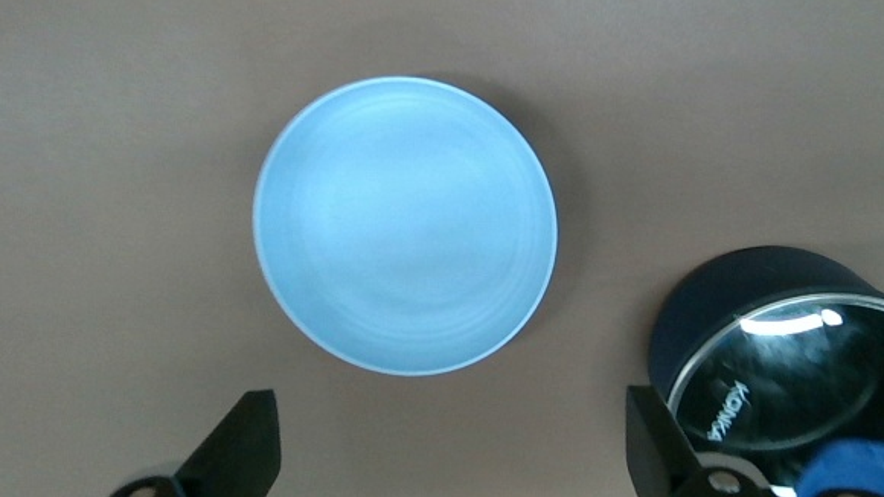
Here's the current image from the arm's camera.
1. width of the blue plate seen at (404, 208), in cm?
Around 19.8 cm
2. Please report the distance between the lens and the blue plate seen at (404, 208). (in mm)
Around 403 mm
